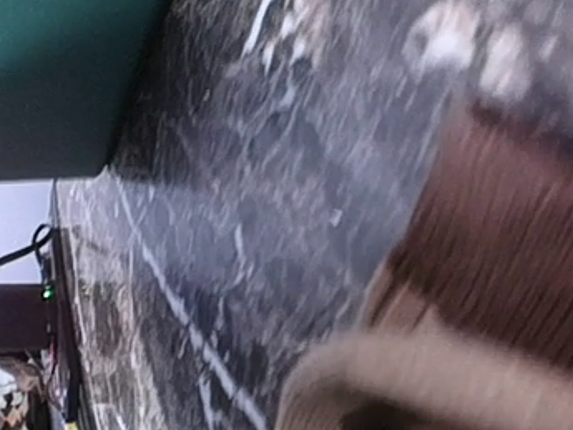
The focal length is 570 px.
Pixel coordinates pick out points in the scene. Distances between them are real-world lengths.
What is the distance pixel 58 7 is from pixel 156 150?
0.072m

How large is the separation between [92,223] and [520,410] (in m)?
0.344

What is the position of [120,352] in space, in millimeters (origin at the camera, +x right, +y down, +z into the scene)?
(-88, 70, 283)

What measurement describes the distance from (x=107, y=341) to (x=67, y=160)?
0.349ft

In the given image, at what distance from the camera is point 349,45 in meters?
0.110

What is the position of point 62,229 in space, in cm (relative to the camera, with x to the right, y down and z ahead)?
(-22.5, 1.2, 54.2)

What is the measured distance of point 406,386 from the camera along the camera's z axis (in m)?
0.085

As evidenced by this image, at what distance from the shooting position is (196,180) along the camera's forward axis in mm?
183

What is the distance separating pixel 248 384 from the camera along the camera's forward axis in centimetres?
14.4

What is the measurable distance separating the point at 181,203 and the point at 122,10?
90 millimetres

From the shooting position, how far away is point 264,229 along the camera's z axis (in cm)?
13.8

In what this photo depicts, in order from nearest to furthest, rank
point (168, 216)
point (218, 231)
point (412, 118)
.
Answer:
point (412, 118) < point (218, 231) < point (168, 216)

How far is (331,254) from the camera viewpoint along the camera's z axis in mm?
111

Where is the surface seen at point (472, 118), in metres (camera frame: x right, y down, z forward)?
(0.027, -0.014, 0.079)

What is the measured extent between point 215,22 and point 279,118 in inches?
2.58

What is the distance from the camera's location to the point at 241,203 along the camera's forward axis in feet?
0.493

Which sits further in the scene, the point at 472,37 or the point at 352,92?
the point at 352,92

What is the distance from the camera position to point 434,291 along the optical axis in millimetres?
84

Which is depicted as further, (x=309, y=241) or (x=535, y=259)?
(x=309, y=241)

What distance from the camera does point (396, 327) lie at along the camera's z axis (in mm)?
91

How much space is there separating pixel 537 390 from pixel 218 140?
123 mm

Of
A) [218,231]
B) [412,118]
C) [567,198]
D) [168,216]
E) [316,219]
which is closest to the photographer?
[567,198]

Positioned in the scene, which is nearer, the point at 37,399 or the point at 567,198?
the point at 567,198
